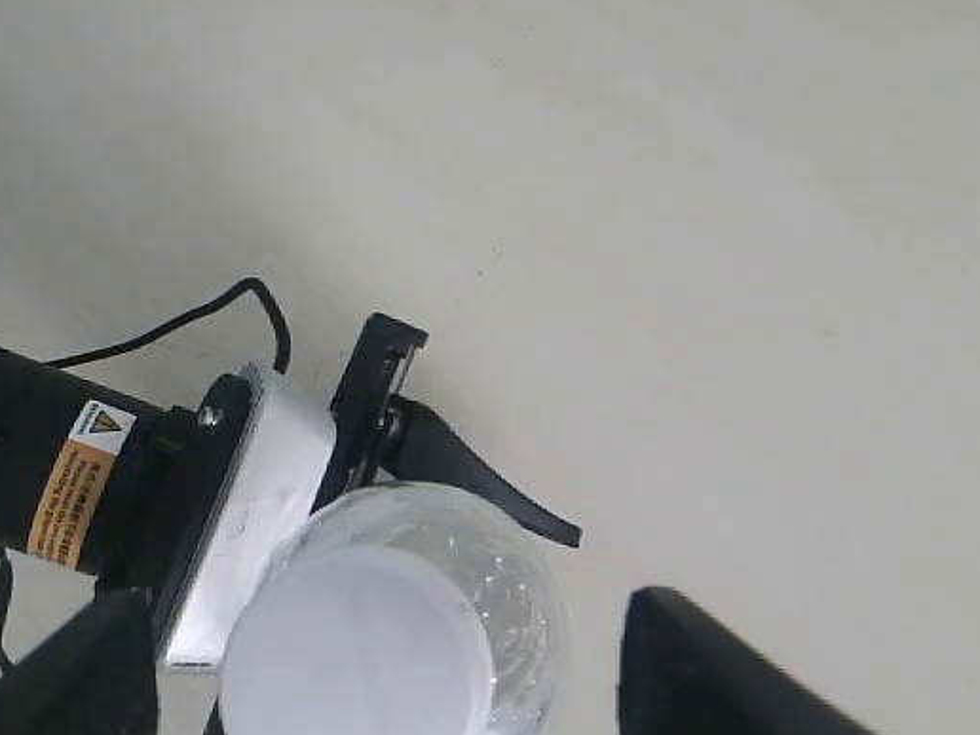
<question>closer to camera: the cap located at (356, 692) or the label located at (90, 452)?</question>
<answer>the cap</answer>
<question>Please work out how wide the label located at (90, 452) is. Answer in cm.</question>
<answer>1.5 cm</answer>
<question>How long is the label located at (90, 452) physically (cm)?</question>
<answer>4.7 cm</answer>
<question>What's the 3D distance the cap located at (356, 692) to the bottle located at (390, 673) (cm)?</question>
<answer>0.5 cm</answer>
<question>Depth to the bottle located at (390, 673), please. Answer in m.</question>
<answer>0.123 m</answer>
